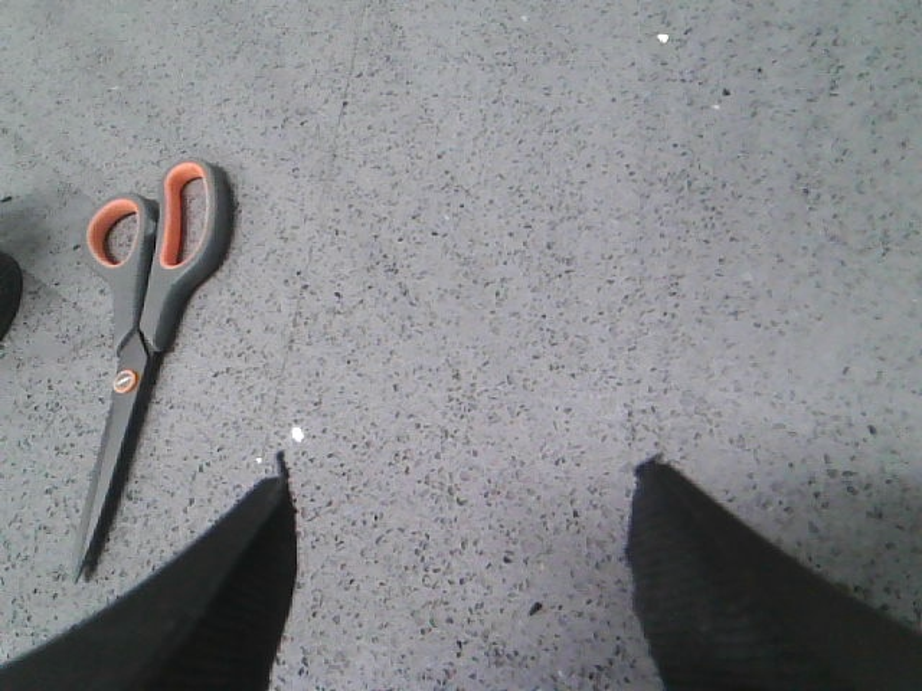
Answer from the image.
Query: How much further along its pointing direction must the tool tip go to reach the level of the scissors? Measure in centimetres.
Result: 21.5
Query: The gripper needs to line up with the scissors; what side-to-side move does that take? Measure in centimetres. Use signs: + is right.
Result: -14.0
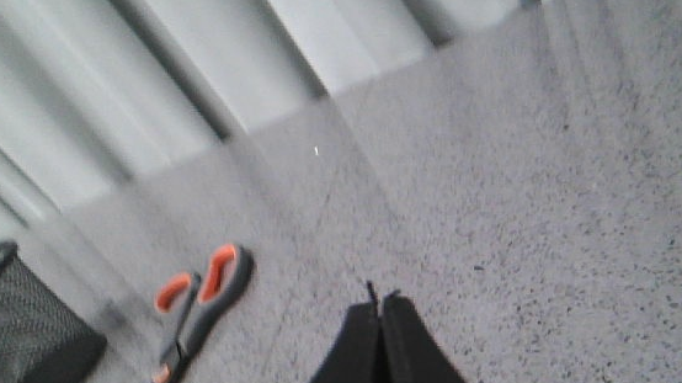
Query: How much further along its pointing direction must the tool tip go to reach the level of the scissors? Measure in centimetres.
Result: 24.6
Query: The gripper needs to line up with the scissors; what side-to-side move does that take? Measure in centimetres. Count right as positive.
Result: -12.1
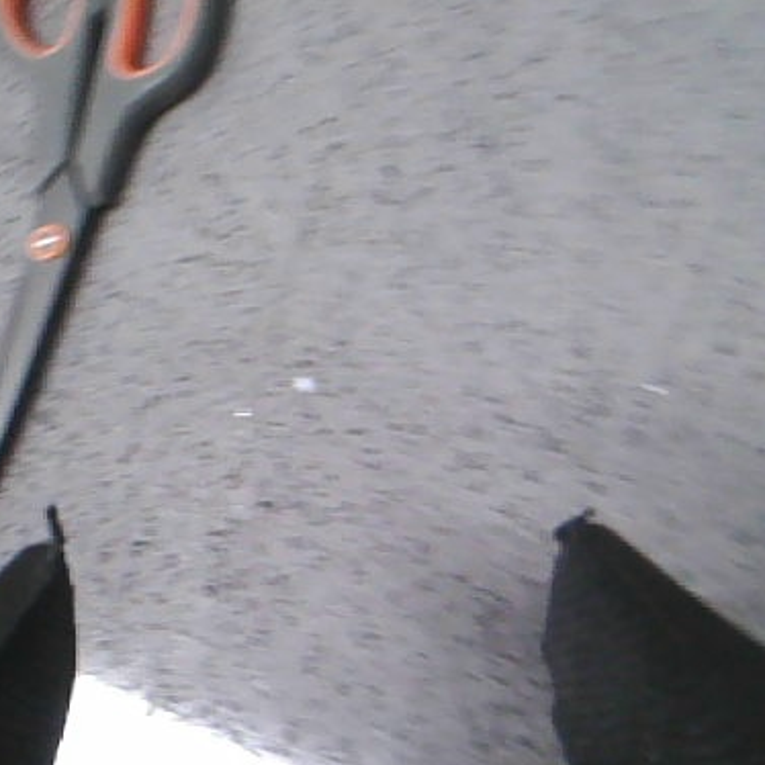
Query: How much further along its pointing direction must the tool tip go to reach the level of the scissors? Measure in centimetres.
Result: 19.8
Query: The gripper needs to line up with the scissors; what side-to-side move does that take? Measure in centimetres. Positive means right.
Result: -6.0
